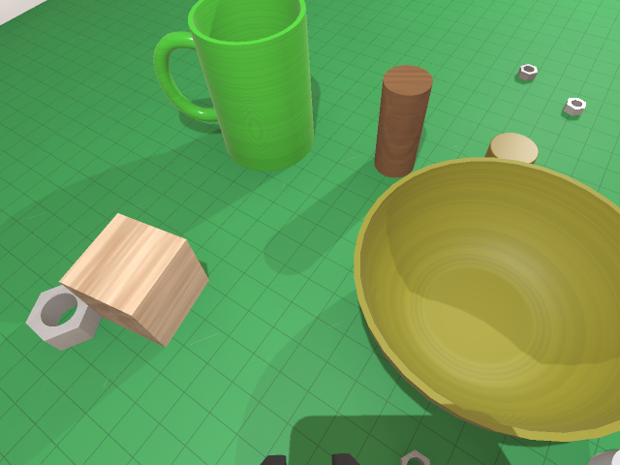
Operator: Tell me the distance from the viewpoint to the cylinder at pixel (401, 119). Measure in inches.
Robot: approximately 9.9 inches
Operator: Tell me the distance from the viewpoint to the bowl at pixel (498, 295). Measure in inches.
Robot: approximately 9.3 inches
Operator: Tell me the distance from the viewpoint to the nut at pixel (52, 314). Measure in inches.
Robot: approximately 9.5 inches
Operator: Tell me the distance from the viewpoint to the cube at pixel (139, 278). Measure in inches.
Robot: approximately 8.1 inches
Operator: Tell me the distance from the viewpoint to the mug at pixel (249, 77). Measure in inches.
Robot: approximately 9.4 inches
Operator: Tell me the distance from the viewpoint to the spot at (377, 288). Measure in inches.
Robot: approximately 8.7 inches
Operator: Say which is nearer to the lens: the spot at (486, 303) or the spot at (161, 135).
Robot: the spot at (486, 303)
